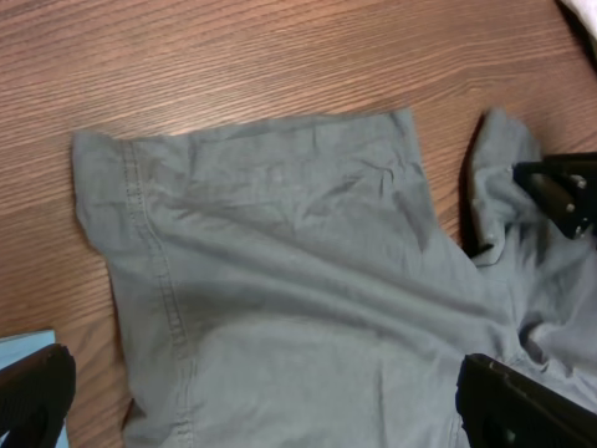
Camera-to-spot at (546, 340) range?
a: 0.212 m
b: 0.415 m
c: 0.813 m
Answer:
b
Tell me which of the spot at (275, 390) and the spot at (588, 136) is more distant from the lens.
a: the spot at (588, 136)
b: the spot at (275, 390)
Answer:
a
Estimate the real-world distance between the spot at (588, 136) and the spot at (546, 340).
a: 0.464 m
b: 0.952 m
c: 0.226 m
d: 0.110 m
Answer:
c
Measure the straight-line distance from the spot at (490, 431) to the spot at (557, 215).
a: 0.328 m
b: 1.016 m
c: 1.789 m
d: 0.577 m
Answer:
a
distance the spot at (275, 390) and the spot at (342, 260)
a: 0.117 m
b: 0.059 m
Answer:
a
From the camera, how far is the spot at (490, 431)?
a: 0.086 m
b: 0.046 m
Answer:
a
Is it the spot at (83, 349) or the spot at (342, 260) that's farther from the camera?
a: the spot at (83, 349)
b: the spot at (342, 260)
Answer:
b
